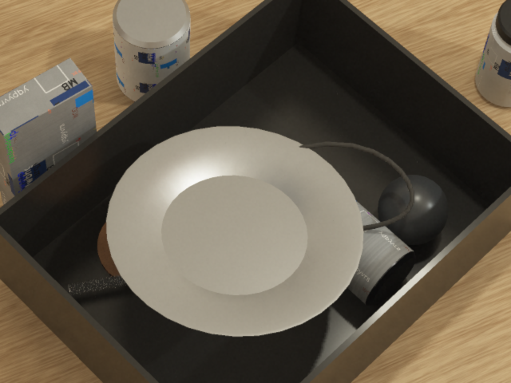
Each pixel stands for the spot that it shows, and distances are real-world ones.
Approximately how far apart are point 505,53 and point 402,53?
109 millimetres

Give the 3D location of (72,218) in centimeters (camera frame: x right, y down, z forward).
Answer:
(-17.4, 2.5, 140.6)

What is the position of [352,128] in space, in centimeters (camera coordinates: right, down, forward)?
(9.7, -6.3, 148.3)

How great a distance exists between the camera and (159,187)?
4.389 feet

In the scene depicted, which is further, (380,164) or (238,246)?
(380,164)

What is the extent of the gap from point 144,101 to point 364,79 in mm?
246

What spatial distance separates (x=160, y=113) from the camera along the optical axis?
1.394 metres

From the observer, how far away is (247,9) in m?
1.551

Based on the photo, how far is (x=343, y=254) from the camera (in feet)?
4.283

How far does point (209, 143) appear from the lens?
1369 millimetres

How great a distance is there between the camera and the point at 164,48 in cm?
139.9

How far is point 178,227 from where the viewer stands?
51.96 inches

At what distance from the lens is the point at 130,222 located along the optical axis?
1.310m

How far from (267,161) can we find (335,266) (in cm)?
12.9

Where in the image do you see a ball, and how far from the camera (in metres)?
[421, 212], 1.371 metres

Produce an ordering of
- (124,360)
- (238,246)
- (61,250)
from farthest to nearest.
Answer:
(61,250)
(238,246)
(124,360)

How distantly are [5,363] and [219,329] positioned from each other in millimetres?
227

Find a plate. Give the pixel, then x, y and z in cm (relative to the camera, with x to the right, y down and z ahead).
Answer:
(235, 230), at (-1.8, 3.5, 132.3)
